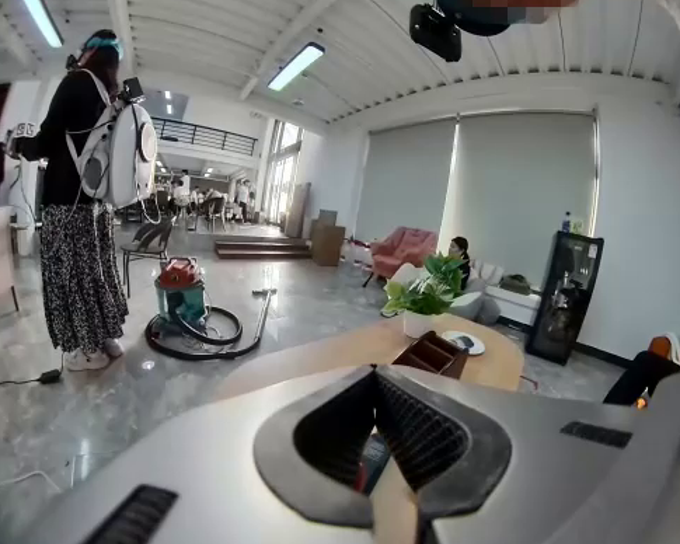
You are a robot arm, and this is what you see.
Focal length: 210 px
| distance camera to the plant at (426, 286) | 0.6 m |
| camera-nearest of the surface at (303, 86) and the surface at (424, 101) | the surface at (424, 101) |
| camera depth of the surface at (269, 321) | 1.6 m |
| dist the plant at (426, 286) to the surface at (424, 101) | 3.1 m |
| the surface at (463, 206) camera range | 2.3 m |
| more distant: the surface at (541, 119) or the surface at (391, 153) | the surface at (391, 153) |
